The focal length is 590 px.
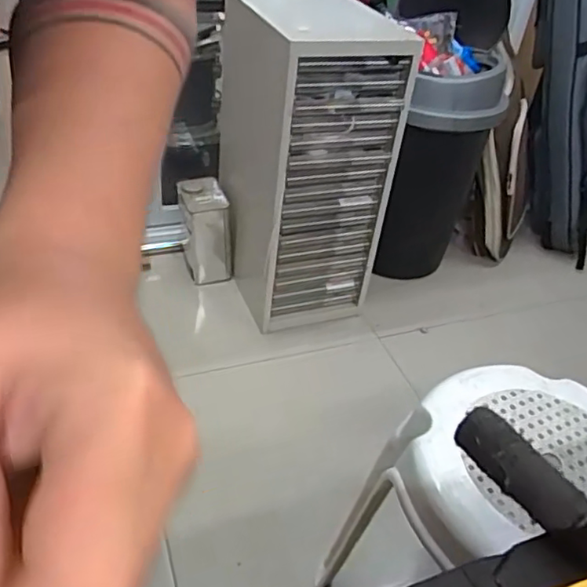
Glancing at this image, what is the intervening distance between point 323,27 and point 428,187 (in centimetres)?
51.7

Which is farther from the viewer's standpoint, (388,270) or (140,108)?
(388,270)

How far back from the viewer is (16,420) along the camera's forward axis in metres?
0.16

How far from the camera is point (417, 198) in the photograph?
1.65m

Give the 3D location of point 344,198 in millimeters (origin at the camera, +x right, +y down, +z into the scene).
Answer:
(114, -215, 1316)

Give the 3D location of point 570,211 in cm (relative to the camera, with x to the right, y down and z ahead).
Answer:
(85.0, -25.3, 180.8)

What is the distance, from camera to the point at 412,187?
1.64 meters

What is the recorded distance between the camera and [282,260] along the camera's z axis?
1.38m

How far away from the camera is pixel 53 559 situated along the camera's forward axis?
0.416 feet

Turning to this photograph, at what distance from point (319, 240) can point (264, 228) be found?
0.15 metres

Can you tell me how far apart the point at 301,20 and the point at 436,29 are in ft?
1.19

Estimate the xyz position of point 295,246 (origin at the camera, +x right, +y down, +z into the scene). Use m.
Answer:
(0.005, -0.111, 1.363)

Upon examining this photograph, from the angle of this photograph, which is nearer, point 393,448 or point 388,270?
point 393,448

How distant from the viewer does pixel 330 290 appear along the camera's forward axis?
58.06 inches

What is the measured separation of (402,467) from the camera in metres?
0.72

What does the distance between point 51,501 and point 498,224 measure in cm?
172.4

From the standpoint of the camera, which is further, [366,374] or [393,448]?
[366,374]

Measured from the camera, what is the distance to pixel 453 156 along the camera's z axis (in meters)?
1.59

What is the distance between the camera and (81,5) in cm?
31.2

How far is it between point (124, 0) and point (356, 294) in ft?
3.99

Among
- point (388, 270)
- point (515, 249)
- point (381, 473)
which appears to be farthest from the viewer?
point (515, 249)

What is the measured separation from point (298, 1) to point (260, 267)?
2.562 feet

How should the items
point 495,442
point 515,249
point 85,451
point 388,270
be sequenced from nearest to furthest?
point 85,451 → point 495,442 → point 388,270 → point 515,249
